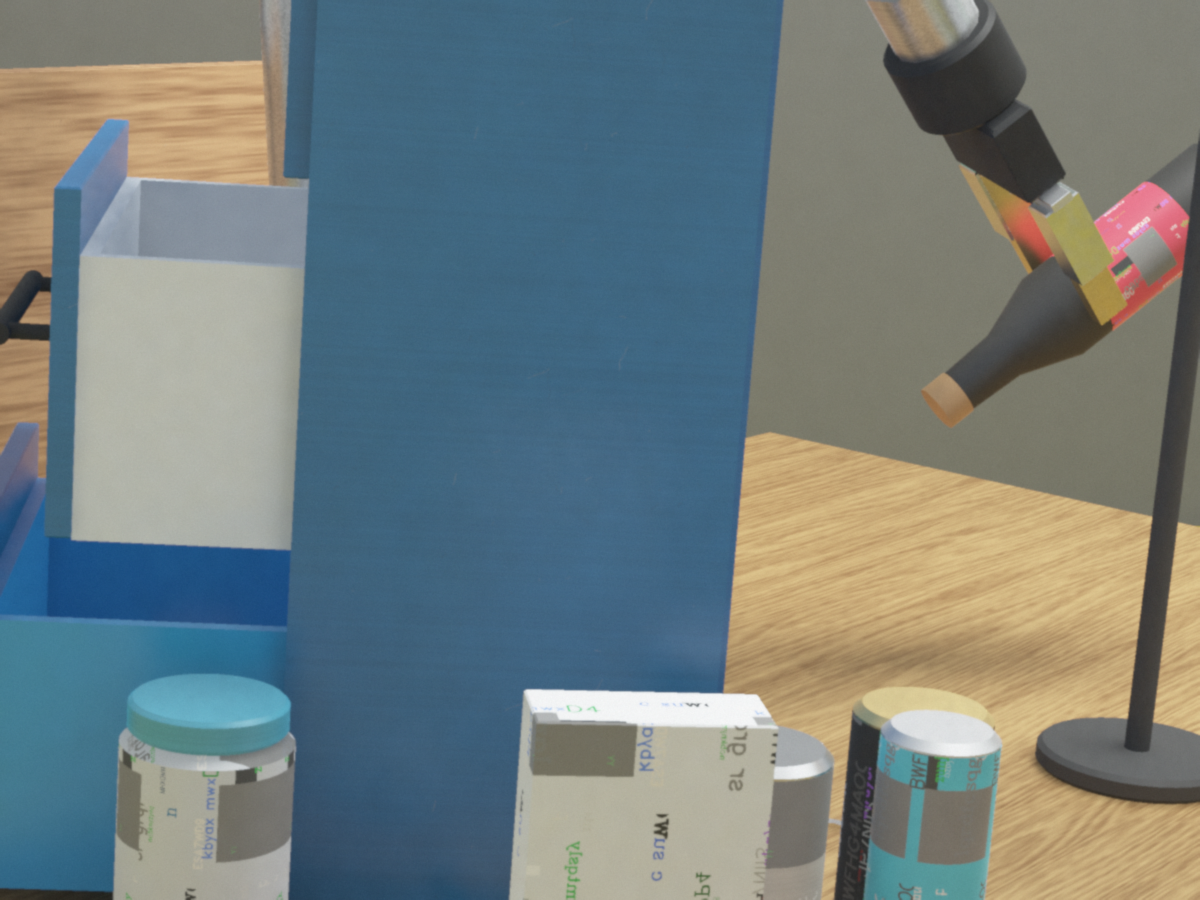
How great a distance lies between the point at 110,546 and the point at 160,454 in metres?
0.289

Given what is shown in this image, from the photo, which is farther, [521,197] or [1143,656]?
[1143,656]

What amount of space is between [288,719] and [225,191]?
0.381m

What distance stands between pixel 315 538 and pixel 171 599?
1.001 ft

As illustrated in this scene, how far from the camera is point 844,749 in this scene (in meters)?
1.551

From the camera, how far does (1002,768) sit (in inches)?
60.56

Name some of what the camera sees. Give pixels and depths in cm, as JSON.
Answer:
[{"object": "jar", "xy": [204, 791], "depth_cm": 114.2}]

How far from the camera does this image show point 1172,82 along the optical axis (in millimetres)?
4684

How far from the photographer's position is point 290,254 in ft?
4.775

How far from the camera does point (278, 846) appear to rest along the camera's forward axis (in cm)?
117.1

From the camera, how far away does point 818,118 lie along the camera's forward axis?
462.3 centimetres

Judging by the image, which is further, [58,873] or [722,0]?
[58,873]

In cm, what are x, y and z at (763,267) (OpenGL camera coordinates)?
(28.5, 31.9, -467.2)

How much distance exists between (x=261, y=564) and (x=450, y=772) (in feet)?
0.951

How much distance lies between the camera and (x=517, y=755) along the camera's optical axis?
124.5 centimetres

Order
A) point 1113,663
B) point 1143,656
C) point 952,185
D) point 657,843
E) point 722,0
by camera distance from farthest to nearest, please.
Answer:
point 952,185 > point 1113,663 > point 1143,656 > point 722,0 > point 657,843

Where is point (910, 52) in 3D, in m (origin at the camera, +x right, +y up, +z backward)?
(0.178, 0.228, -1.536)

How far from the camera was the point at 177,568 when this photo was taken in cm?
149.0
